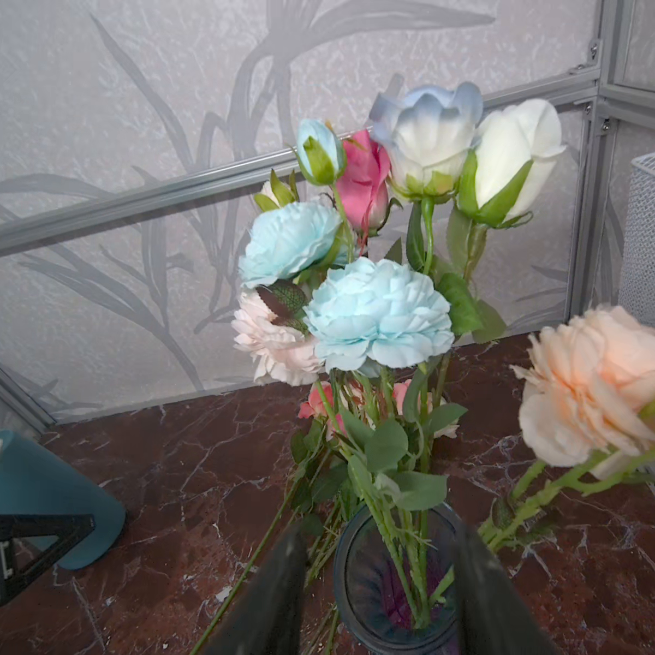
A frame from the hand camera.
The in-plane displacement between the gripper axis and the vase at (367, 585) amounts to 0.002 meters to the left and 0.198 meters down.
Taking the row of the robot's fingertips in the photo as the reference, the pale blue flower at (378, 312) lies above it.
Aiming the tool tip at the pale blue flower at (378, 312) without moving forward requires 0.004 meters to the right and 0.015 meters up.
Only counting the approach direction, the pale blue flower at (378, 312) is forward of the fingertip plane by 0.101 meters.
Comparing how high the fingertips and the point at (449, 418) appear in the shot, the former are lower.
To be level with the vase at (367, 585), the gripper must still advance 0.106 meters.
